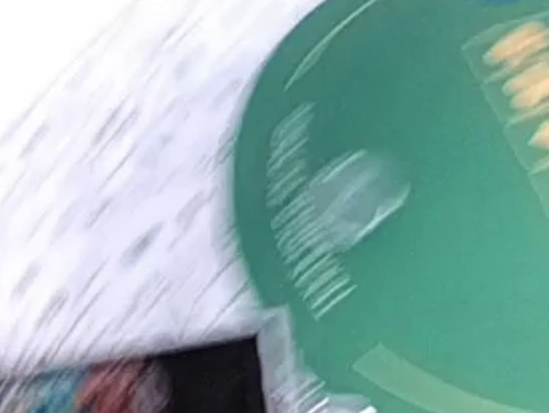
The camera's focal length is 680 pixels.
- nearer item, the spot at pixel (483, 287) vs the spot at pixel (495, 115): the spot at pixel (483, 287)
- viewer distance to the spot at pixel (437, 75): 498 millimeters
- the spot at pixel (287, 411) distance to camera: 362 millimeters
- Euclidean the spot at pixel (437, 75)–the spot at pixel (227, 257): 207 millimeters
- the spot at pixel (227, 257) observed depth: 457 millimeters
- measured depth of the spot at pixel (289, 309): 420 millimeters
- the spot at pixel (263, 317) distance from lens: 422 millimeters
